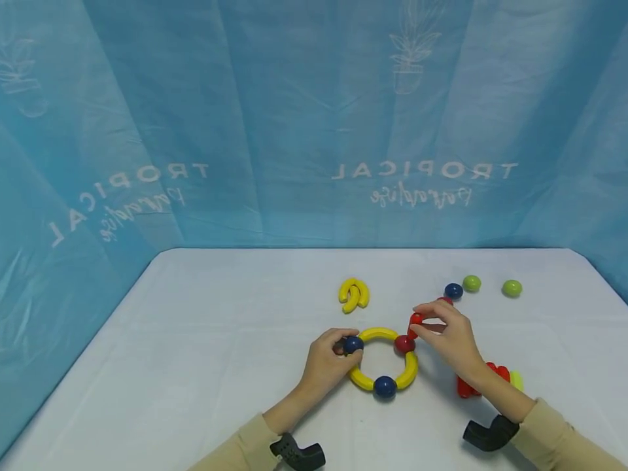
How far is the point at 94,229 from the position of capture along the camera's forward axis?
1.913 feet

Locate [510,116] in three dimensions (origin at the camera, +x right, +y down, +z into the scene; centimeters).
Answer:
(35.2, -23.8, 53.6)

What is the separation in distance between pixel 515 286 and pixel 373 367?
0.34 m

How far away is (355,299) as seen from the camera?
24.46 inches

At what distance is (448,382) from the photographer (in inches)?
18.80

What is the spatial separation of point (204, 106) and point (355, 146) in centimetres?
28.6

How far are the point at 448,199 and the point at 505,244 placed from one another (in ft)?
0.80

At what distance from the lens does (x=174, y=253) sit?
0.81m

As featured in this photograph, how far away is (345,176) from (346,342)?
35.7 centimetres

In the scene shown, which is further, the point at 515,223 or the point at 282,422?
the point at 515,223

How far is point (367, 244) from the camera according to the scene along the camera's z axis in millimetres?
776

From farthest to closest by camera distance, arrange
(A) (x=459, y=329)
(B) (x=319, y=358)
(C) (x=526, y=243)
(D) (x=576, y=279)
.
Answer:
(C) (x=526, y=243)
(D) (x=576, y=279)
(B) (x=319, y=358)
(A) (x=459, y=329)

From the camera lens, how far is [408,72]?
0.52 metres

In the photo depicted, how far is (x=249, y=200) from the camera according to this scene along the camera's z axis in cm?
71.5

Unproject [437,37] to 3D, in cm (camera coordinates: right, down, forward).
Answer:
(19.6, -35.1, 48.7)

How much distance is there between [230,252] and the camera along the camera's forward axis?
0.80 m

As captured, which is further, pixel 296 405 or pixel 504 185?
pixel 504 185

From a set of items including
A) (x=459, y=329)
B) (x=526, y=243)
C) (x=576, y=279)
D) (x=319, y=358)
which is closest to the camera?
(x=459, y=329)

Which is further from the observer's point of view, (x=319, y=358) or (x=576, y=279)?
(x=576, y=279)

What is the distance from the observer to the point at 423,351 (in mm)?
532

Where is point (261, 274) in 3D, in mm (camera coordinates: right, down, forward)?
(-114, 94, 704)

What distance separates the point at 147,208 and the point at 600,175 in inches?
36.09

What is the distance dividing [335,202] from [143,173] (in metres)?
0.40
